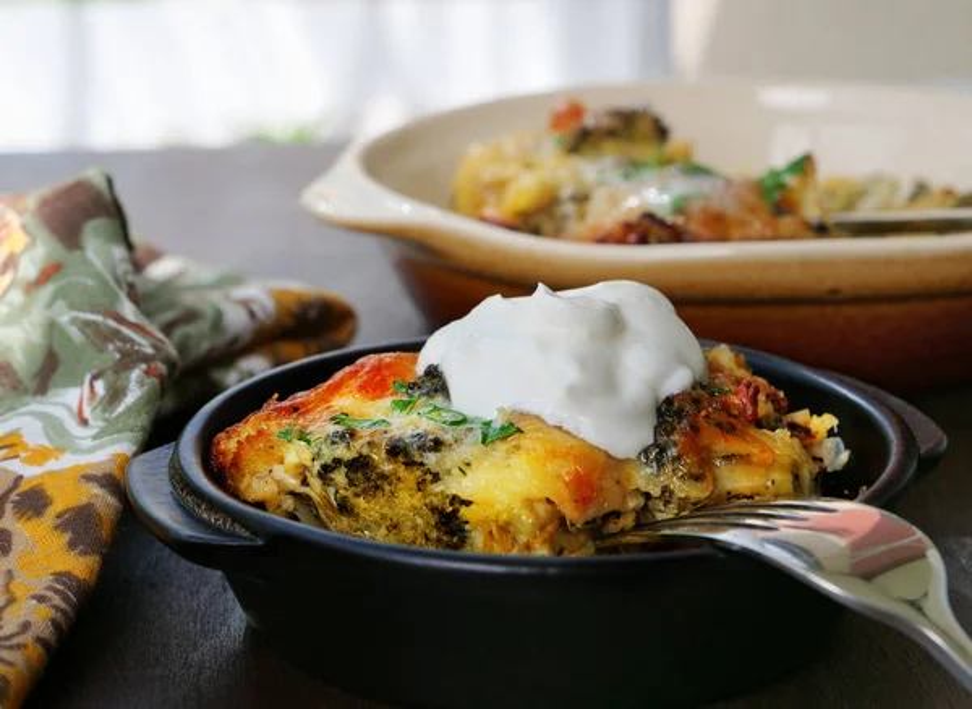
real length of the dollop of sour cream (inches)? No need to be exact. Tell me briefly. Answer: 2 inches, roughly.
